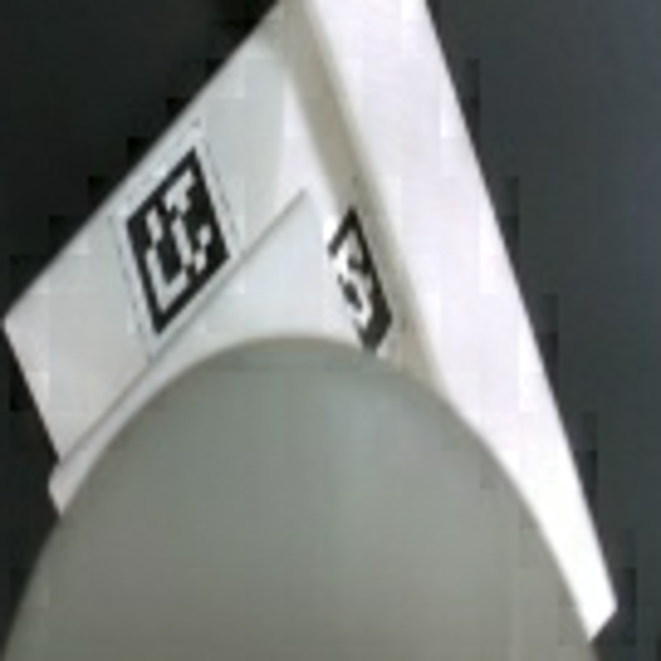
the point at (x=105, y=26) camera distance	18.3 cm
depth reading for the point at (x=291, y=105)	17.9 cm
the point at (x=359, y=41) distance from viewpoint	16.4 cm
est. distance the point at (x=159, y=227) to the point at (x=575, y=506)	10.4 cm
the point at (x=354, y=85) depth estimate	16.5 cm
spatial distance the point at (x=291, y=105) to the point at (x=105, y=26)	4.7 cm
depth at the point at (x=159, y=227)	17.8 cm
